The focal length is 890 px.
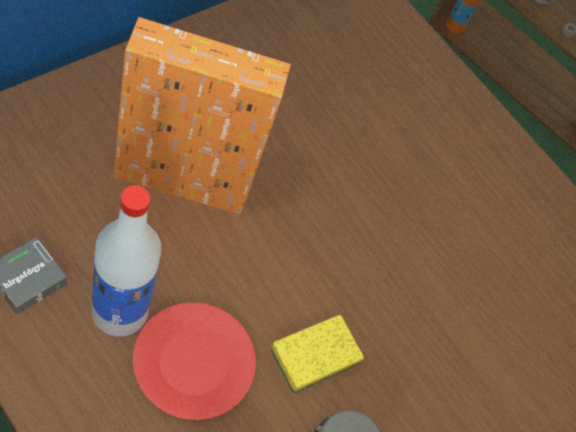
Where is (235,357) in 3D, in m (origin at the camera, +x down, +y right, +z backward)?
(0.190, -0.071, -1.195)

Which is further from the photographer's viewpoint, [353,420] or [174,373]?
[174,373]

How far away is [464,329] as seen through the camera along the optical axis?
1303mm

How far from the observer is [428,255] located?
1.353m

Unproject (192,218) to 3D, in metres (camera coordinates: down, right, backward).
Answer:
(0.003, -0.139, -1.295)

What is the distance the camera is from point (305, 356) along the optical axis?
1.201 meters

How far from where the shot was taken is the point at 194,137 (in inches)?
46.27

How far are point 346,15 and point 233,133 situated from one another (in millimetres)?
507

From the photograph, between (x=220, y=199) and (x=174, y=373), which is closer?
(x=174, y=373)

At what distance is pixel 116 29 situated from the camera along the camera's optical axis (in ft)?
4.767

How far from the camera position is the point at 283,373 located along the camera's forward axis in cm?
120.7

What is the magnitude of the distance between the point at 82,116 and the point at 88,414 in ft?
1.501

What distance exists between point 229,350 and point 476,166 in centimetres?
53.2

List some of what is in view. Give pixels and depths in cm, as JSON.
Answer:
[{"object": "sponge", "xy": [317, 353], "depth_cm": 120.7}]

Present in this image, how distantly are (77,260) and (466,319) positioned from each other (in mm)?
566

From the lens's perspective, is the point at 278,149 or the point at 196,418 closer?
the point at 196,418

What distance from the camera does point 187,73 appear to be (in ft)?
3.506

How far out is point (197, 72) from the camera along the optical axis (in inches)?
41.87
